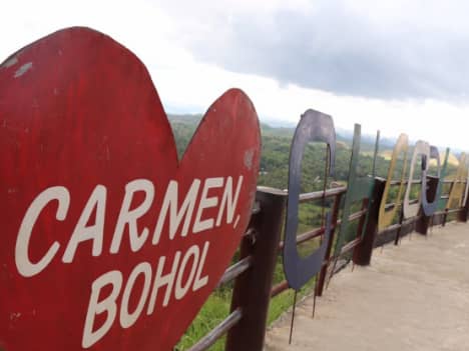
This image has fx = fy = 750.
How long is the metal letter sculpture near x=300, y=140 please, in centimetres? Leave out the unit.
118.8

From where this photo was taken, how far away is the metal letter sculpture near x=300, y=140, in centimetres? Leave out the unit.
468.8

